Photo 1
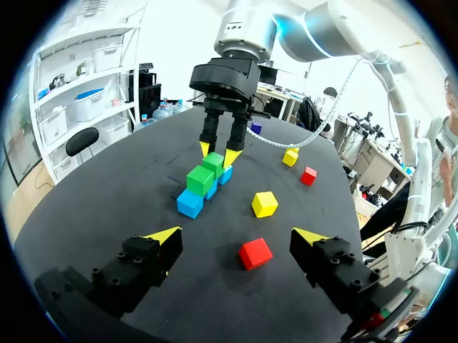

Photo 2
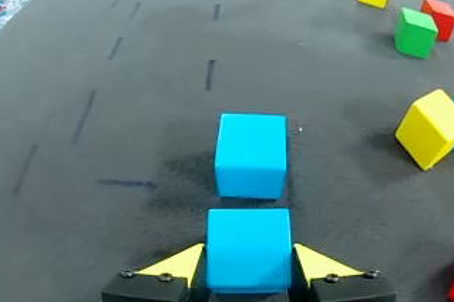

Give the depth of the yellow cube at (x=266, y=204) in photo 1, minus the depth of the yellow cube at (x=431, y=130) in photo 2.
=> 8.8 centimeters
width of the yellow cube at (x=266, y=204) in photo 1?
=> 4.3 centimeters
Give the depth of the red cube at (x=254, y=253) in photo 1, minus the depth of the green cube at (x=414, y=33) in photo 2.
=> -4.4 centimeters
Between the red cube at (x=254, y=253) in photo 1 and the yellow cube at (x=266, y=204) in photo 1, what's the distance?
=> 8.4 centimeters
